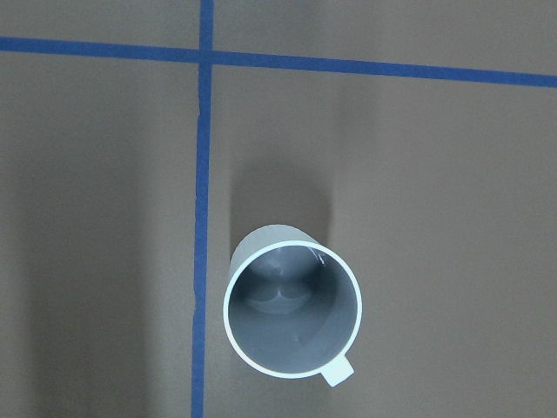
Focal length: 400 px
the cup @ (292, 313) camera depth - 0.32 m.
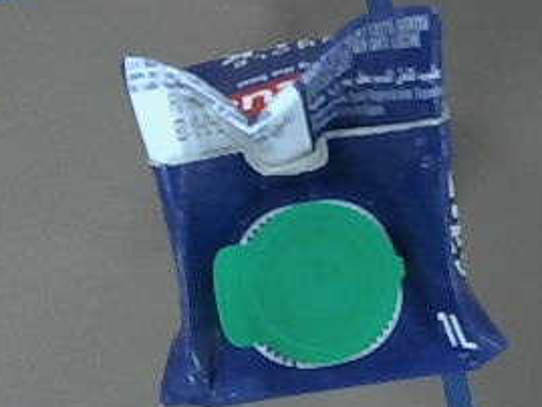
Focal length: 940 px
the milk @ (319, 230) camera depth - 0.18 m.
